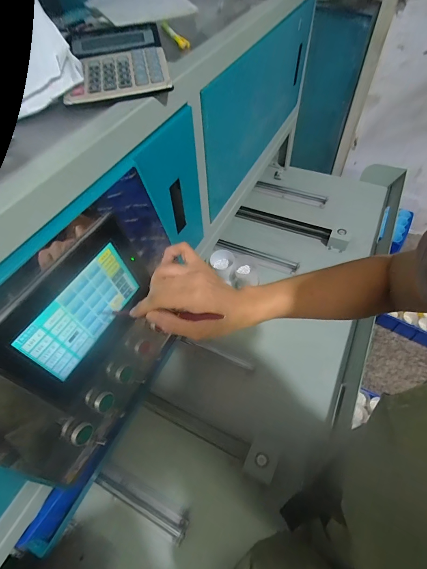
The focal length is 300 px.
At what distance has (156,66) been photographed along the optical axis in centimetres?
41.1

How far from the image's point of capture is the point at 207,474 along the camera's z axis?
0.63 m

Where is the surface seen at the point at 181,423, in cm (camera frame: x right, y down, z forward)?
(-7.3, 31.8, 68.2)

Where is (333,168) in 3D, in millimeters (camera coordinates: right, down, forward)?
(613, -594, 1521)

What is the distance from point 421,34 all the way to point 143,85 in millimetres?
1251

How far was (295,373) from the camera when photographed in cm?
73.2

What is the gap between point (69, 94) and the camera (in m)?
0.38

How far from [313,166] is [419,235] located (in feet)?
2.32

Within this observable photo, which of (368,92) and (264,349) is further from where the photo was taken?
(368,92)

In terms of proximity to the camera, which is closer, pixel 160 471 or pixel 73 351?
pixel 73 351

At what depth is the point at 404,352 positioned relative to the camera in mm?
1303

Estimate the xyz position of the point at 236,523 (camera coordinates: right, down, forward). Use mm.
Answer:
(45, 470, 585)

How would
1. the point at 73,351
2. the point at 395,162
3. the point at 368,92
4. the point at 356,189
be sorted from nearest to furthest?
the point at 73,351 → the point at 356,189 → the point at 368,92 → the point at 395,162

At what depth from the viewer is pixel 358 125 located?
136.6cm

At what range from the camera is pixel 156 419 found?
2.257 feet

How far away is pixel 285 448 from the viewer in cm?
62.6

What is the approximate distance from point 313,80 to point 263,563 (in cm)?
153.9

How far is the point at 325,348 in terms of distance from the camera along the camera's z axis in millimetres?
745

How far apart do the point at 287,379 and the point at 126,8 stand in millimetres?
939

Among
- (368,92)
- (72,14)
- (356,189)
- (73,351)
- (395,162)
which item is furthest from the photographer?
(395,162)

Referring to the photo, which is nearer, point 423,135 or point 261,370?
point 261,370

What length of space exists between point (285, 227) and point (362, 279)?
2.321 feet

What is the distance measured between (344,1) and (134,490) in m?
1.61
